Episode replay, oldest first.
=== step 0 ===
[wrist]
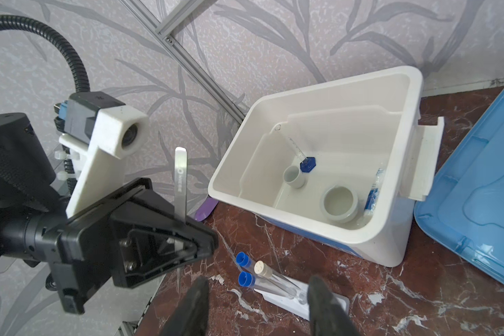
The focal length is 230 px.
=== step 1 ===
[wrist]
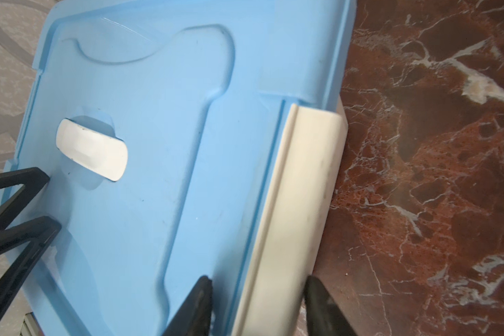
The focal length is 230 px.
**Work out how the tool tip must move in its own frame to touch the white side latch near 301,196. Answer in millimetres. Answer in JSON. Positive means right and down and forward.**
{"right_mm": 18, "down_mm": -36, "forward_mm": 8}

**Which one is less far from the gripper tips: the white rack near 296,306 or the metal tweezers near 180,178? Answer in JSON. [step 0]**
{"answer": "metal tweezers"}

